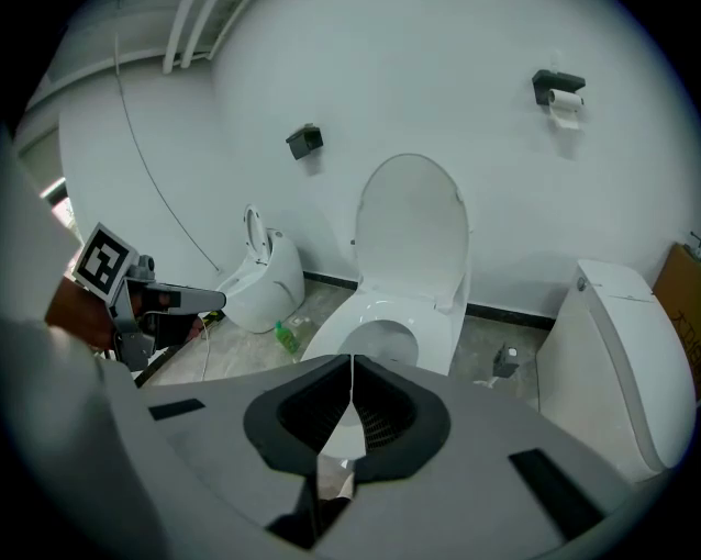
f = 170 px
Between the spot at (488,298) and the spot at (198,230), the greater distance from the camera belongs to the spot at (198,230).
From the camera, the spot at (278,271) is more distant than the spot at (367,264) by eighteen inches.
From the viewpoint of this photo, the spot at (416,277) is nineteen inches away.
When the spot at (197,266) and the spot at (390,210) are compared by camera distance, the farther is the spot at (197,266).
The spot at (278,271) lies at a distance from the spot at (198,230) of about forty inches.
The distance of the spot at (367,264) from the spot at (416,277) is about seven inches.
